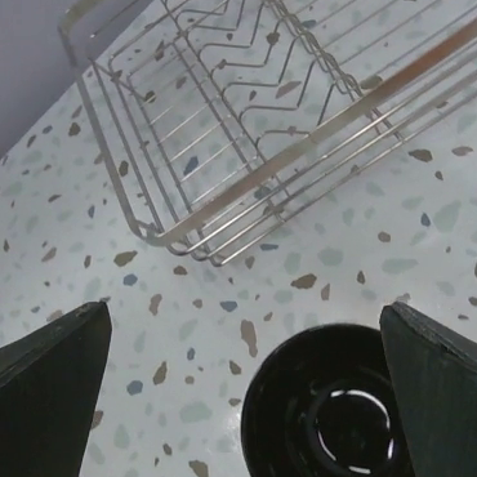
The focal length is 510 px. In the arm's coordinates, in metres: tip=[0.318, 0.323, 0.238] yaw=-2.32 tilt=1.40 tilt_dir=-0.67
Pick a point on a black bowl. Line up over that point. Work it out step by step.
Black bowl: at (324, 445)
Going straight down, the gripper lands at: (379, 427)
Gap right in the image ≈ -0.034 m
Gap up in the image ≈ -0.009 m
Image right, in the arm's axes = (cos(yaw), sin(yaw)) = (cos(-2.32), sin(-2.32)) = (-0.681, -0.732)
Image up, in the arm's axes = (-sin(yaw), cos(yaw)) = (0.732, -0.681)
Move = gap right · image right + gap up · image up = -0.034 · (-0.681, -0.732) + (-0.009) · (0.732, -0.681) = (0.017, 0.031) m
Goal = tip + move = (0.318, 0.323) + (0.017, 0.031) = (0.335, 0.354) m
Distance to move = √(0.017² + 0.031²) = 0.035 m
Lined up to begin with (within 0.02 m)? 0.035 ≥ 0.02, so no
